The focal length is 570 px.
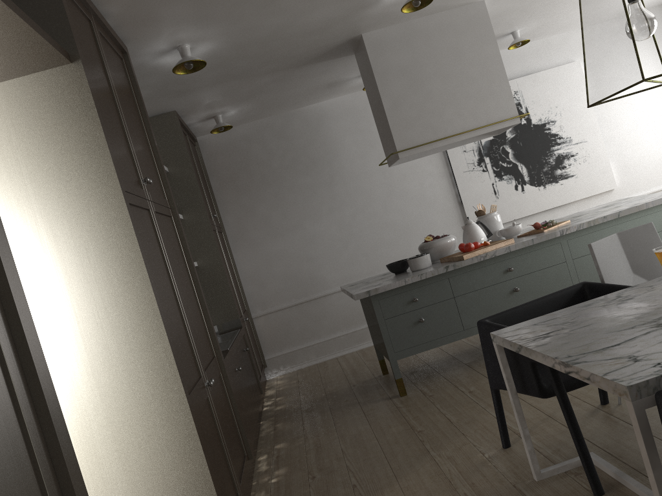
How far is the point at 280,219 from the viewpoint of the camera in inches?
215

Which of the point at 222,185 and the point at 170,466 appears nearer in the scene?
the point at 170,466

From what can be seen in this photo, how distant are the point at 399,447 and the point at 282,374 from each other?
2.66 m

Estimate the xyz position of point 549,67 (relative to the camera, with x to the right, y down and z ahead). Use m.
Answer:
(2.16, -1.79, 5.67)

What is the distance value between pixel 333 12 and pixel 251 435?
8.22ft

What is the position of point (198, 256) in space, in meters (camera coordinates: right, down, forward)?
(-1.00, 0.06, 4.35)

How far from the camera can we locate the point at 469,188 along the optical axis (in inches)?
219

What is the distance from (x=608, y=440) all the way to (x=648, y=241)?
0.93 metres

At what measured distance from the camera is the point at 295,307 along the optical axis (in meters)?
5.45

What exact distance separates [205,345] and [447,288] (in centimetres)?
163

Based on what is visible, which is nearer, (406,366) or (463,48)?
(463,48)

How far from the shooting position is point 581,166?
5.65 metres

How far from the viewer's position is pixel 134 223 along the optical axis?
2006 millimetres

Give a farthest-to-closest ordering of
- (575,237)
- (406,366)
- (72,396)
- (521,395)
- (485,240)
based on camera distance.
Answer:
(406,366)
(485,240)
(575,237)
(521,395)
(72,396)

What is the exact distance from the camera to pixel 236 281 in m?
5.28

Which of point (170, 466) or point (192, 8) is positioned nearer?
point (170, 466)

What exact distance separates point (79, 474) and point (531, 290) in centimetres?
321

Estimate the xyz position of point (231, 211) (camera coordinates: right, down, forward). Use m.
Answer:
(-0.94, -0.34, 5.41)

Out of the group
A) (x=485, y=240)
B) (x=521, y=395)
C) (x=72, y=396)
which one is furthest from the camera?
(x=485, y=240)

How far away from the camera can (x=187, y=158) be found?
435 cm

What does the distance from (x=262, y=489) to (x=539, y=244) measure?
2268mm

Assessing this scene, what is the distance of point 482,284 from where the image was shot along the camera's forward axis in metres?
3.69

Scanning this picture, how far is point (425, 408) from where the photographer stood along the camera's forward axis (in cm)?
330
